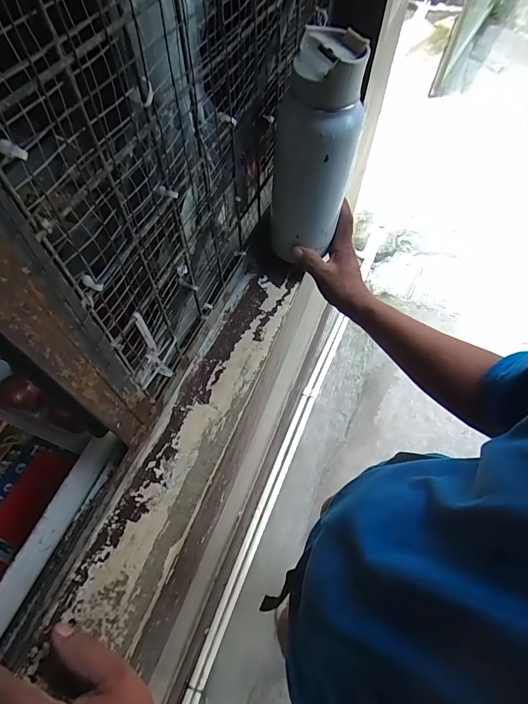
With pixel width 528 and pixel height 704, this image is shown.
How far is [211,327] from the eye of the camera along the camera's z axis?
0.479 meters

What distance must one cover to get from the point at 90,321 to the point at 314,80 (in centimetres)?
29.0

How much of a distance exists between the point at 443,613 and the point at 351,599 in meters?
0.114

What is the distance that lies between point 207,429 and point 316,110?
336 mm

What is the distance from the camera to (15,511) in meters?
0.434

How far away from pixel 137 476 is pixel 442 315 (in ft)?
5.853

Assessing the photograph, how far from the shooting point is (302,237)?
488 mm

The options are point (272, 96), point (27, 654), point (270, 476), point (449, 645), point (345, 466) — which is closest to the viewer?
point (449, 645)

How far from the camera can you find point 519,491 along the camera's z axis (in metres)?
0.252

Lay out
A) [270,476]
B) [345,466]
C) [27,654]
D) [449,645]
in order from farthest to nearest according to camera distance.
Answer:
[345,466], [270,476], [27,654], [449,645]

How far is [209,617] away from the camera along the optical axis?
3.539 ft

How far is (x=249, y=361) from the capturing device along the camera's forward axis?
45.9cm

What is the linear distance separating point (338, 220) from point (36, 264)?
1.263 feet

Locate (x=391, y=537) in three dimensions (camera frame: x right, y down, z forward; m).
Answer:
(0.119, 0.172, 0.359)

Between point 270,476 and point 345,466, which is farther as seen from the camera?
point 345,466

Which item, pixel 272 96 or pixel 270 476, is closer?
pixel 272 96

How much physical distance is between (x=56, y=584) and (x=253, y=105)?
0.474 metres

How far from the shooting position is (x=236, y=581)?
112.3 cm

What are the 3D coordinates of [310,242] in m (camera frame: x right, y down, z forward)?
(0.060, -0.142, 0.497)

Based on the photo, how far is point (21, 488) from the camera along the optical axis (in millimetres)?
451

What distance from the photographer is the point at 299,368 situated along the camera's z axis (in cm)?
111.7

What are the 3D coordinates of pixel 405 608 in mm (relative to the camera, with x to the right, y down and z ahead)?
(103, 185, 279)

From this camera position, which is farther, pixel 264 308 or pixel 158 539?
pixel 264 308
